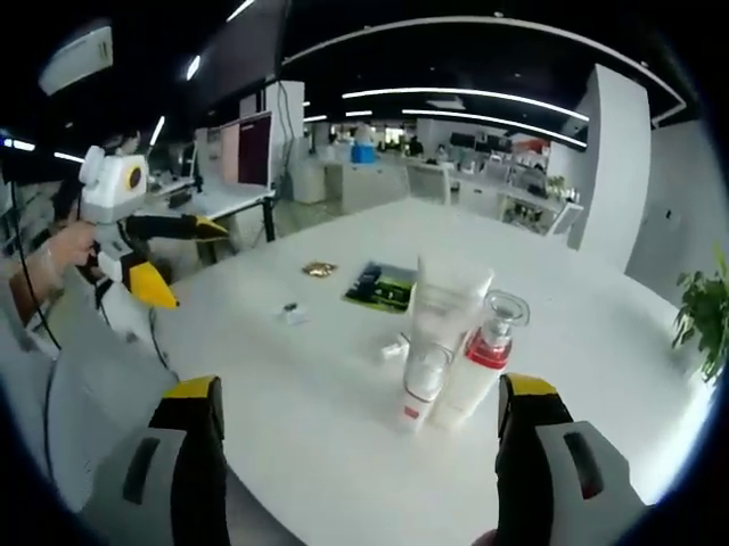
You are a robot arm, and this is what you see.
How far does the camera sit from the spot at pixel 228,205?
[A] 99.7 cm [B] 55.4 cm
B
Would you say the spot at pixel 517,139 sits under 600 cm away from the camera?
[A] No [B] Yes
B
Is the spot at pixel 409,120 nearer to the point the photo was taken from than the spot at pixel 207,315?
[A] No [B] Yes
A
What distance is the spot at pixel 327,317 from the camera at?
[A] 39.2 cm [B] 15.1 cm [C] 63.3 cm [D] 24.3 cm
A
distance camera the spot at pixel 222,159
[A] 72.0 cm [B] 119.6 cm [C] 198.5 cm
A
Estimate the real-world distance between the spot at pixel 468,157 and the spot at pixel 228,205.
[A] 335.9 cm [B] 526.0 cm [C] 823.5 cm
B
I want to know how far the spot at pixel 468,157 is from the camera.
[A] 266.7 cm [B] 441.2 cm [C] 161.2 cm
B
